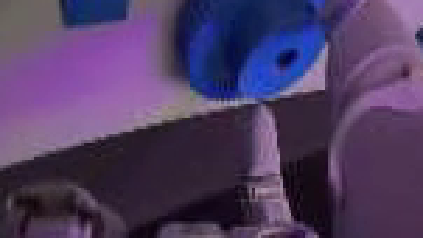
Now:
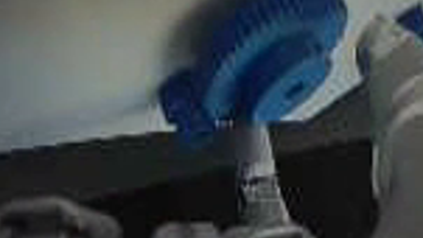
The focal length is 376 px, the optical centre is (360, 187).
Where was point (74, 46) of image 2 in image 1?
[393, 9]
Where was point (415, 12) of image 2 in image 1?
out of view
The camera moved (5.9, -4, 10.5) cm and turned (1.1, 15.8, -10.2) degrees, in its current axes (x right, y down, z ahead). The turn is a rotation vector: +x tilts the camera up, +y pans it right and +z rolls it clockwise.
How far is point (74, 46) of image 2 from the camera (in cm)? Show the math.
Same point in image 1: (393, 9)
Lens distortion: too large to triangulate
Depth by eye ≈ 8.6 cm
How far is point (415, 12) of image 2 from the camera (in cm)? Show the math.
Same point in image 1: out of view, so can't triangulate
Depth by eye ≈ 19.2 cm
